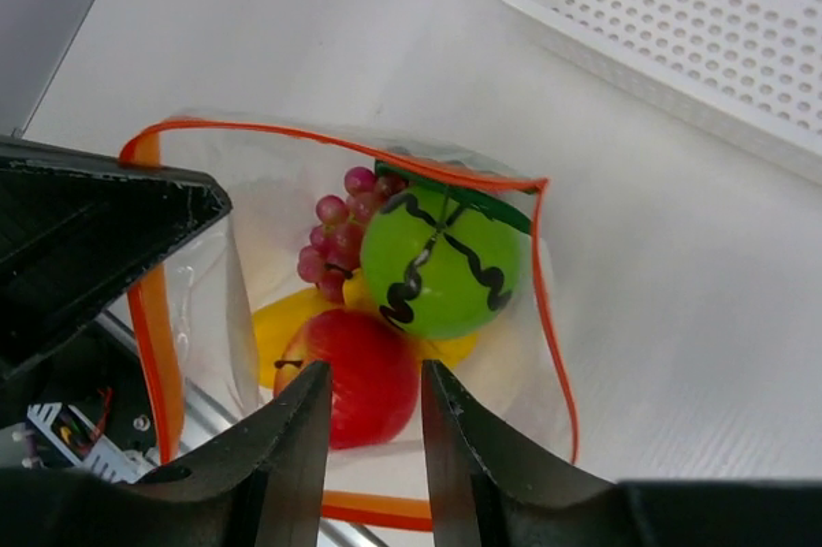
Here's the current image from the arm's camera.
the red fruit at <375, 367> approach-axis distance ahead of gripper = 0.068m
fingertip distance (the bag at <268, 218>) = 0.311m
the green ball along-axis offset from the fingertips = 0.086m
